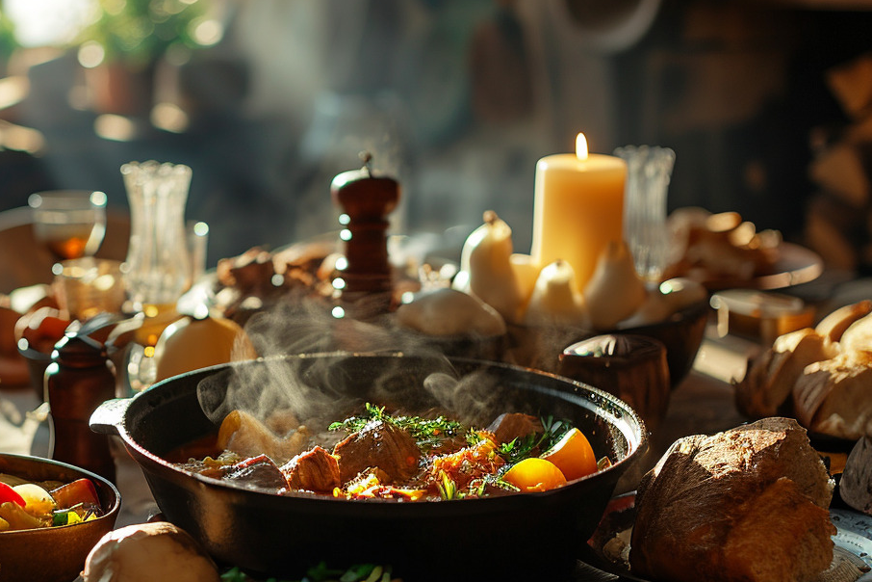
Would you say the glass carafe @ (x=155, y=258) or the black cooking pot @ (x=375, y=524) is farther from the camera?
the glass carafe

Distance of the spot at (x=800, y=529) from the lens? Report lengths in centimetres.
It's 106.7 centimetres away.

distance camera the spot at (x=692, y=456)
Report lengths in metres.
Roughly 1.115 metres.

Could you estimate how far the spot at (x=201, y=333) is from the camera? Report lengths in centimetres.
About 136.1 centimetres.

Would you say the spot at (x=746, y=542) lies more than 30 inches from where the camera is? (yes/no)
Yes

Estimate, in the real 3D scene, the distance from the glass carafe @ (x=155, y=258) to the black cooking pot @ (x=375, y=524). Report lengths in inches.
Somewhere around 27.3 inches.

